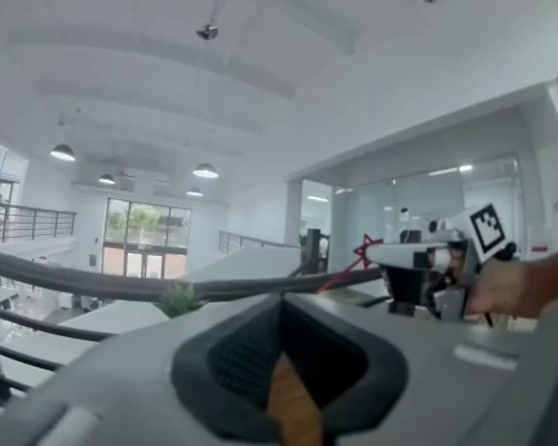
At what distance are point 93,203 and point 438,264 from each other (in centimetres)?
928.4

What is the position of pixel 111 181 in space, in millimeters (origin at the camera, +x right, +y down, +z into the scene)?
(-5720, -1272, 5306)

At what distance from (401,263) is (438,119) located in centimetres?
180.8

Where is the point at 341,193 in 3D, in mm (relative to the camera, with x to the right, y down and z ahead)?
(1651, -762, 4960)

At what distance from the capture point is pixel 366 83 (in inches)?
74.64

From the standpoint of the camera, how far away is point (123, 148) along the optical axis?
524.6cm

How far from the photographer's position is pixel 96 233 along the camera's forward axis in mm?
5896

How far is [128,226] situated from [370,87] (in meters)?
8.345

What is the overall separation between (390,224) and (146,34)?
229.11 inches

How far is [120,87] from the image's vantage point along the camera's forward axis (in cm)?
284.3

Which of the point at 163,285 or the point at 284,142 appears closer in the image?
the point at 163,285

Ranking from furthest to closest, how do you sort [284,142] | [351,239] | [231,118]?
[351,239], [231,118], [284,142]

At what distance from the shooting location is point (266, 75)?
9.621 feet

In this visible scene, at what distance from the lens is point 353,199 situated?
4.959 m

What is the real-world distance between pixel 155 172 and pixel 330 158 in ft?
20.482

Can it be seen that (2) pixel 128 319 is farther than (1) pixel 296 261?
No

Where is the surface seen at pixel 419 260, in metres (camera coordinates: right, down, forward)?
(0.195, 0.056, 0.241)

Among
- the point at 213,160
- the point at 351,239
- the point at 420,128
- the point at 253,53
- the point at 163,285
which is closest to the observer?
the point at 163,285

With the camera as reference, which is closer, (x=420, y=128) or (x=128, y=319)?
(x=420, y=128)

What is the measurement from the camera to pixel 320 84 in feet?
8.807

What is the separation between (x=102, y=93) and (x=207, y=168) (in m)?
3.178

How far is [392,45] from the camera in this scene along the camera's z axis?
59.28 inches

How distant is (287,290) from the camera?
0.934 meters
